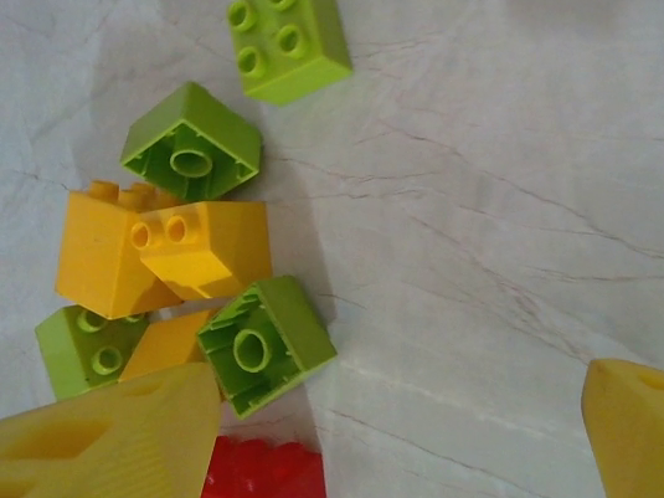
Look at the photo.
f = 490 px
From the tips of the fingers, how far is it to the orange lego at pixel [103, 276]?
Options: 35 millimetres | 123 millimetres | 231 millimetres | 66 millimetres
123 millimetres
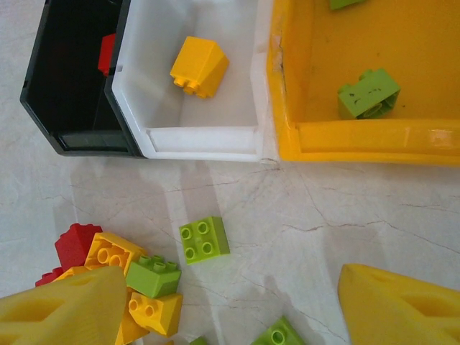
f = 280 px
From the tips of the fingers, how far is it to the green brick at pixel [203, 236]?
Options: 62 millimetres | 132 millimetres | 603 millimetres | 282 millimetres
132 millimetres
